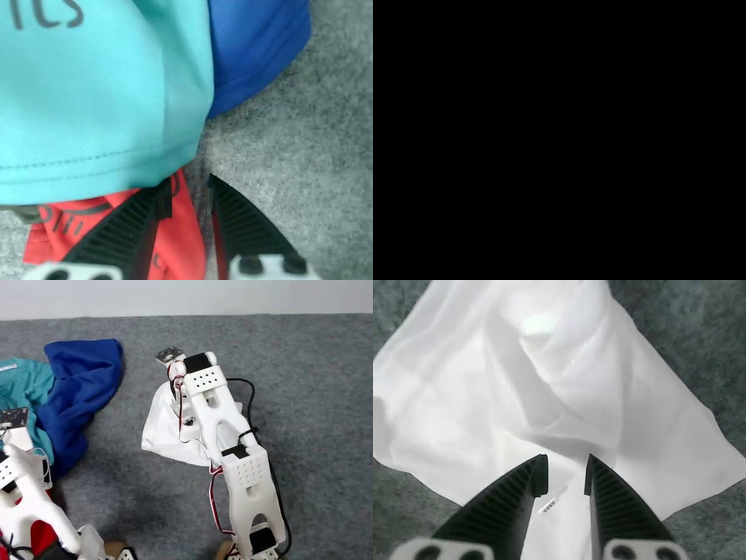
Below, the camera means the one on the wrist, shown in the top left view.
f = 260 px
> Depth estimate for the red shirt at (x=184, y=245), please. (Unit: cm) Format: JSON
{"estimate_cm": 13.3}
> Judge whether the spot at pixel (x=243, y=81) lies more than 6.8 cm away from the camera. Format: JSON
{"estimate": true}
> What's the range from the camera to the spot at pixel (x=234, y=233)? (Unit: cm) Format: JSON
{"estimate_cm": 9.0}
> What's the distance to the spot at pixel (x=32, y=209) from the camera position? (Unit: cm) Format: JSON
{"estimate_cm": 15.3}
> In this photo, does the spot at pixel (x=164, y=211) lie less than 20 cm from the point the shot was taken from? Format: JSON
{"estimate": true}
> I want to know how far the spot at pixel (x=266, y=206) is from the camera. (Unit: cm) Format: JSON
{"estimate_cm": 17.3}
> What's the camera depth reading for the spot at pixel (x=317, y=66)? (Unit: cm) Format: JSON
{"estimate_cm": 14.9}
